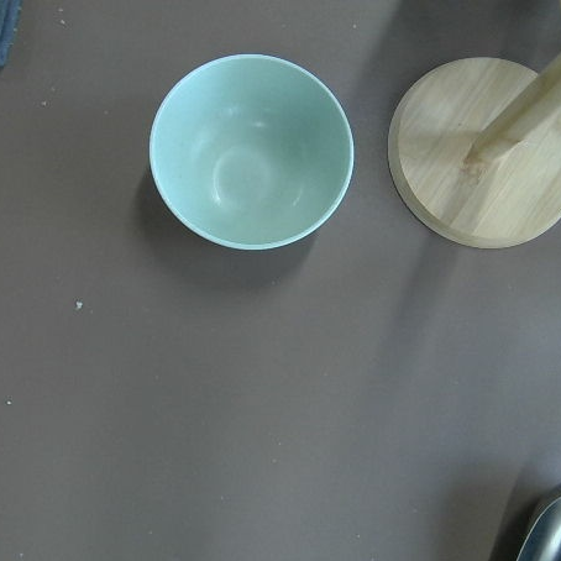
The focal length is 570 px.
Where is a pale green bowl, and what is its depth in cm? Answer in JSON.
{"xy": [253, 147], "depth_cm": 42.0}
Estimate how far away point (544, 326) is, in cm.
42.4
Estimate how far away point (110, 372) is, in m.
0.405
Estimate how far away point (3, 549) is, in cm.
38.5
